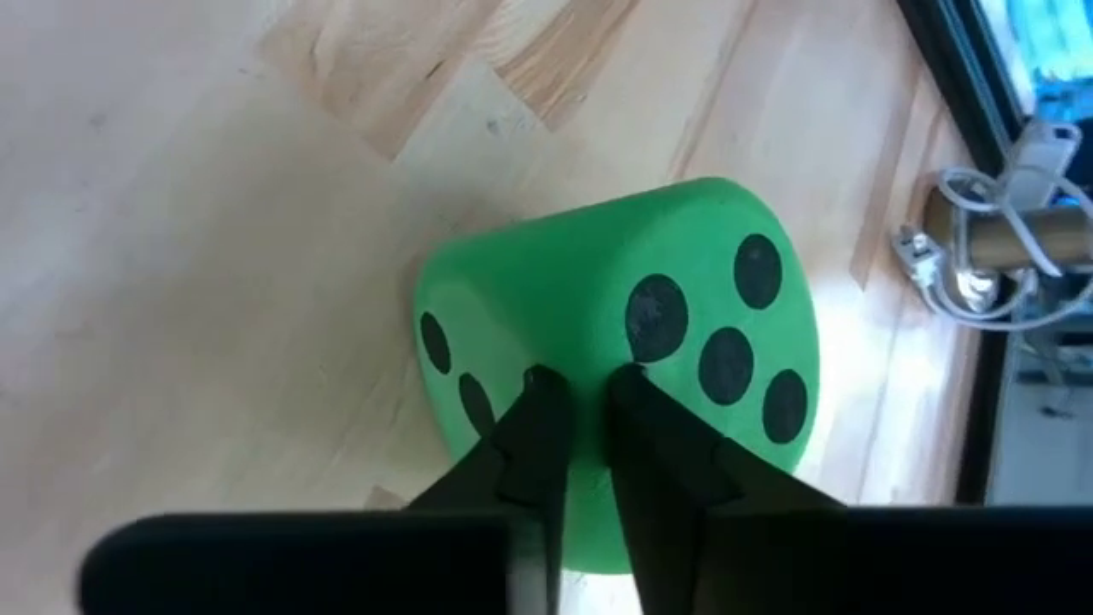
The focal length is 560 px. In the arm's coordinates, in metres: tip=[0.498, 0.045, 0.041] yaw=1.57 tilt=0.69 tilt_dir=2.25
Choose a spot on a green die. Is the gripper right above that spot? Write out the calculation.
Green die: pixel (651, 279)
Going straight down, the gripper lands at: (485, 381)
Gap right in the image ≈ 0.004 m
Gap up in the image ≈ 0.023 m
Image right, in the arm's axes = (cos(yaw), sin(yaw)) = (cos(1.57), sin(1.57)) = (0.001, 1.000)
Image up, in the arm's axes = (-sin(yaw), cos(yaw)) = (-1.000, 0.001)
Move = gap right × image right + gap up × image up = 0.004 × (0.001, 1.000) + 0.023 × (-1.000, 0.001) = (-0.023, 0.004) m
Goal = tip + move = (0.498, 0.045) + (-0.023, 0.004) = (0.475, 0.049) m
Length of the move = √((-0.023)² + 0.004²) = 0.023 m
Lined up (within 0.02 m)? 0.023 ≥ 0.02, so no
